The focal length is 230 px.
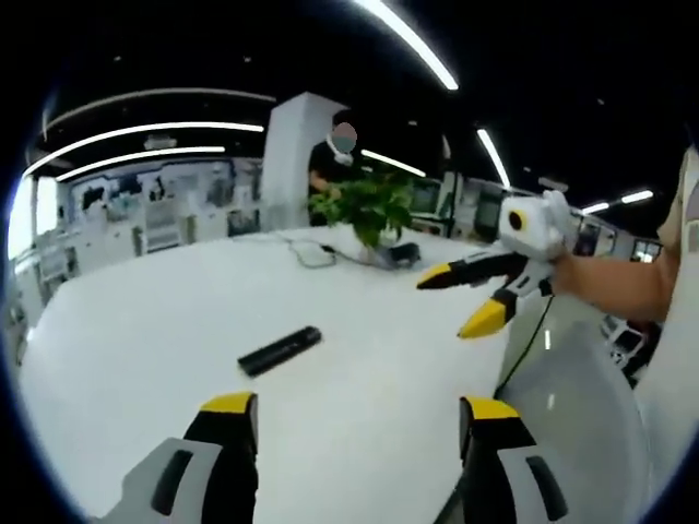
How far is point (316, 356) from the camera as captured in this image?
0.34m

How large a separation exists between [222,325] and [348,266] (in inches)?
18.33

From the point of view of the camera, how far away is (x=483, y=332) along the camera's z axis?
19.2 cm

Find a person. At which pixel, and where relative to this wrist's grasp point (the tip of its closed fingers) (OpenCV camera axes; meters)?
(332, 165), offset (-0.189, -0.825, 1.268)

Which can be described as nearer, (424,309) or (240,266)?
(424,309)

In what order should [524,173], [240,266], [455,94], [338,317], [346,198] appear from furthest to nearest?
[524,173] → [455,94] → [346,198] → [240,266] → [338,317]

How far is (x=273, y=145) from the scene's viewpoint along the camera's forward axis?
2973 mm

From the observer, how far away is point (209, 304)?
43.2 cm

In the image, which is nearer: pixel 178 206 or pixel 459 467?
pixel 459 467

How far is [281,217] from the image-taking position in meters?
3.14

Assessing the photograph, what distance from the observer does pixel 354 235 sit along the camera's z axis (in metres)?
0.81

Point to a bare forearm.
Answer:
[612, 286]

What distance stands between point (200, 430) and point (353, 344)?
0.33 m

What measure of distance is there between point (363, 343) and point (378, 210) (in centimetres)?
43.6

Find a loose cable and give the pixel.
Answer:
(310,253)

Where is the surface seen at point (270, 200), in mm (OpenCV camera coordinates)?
(-1390, -1247, 3188)

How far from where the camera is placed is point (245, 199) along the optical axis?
312.6 centimetres

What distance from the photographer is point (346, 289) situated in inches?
23.29

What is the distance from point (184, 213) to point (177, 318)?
290.3 cm

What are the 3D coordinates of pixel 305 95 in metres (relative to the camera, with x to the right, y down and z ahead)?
(-0.796, -2.642, 2.416)
